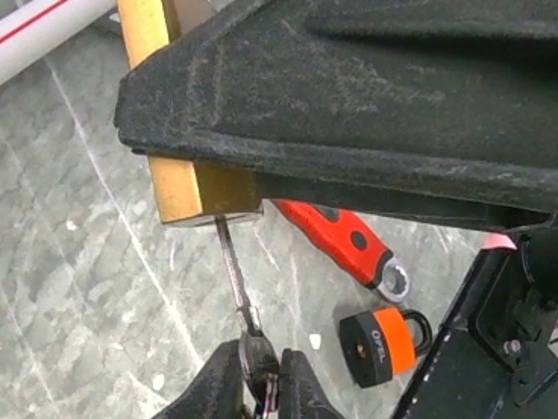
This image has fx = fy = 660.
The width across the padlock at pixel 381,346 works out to 4.2 cm.
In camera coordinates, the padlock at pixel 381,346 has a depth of 40.5 cm.
